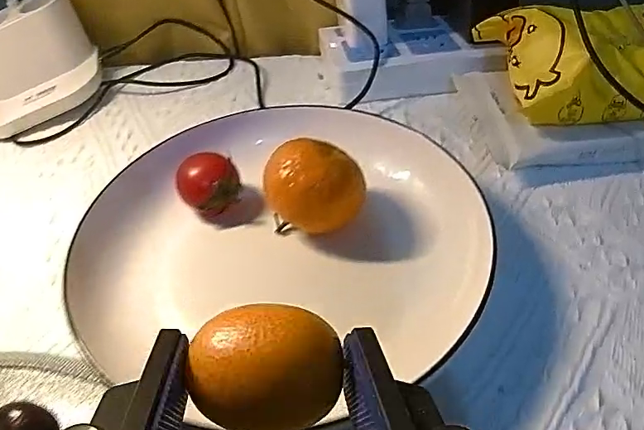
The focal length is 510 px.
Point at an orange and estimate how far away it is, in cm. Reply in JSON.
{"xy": [264, 367], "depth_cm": 10.4}
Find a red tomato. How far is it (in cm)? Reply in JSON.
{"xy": [209, 187], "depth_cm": 23.5}
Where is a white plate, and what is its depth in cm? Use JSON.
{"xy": [149, 266], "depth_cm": 22.9}
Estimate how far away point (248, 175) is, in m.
0.26
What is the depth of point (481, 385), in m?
0.17
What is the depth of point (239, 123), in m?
0.27
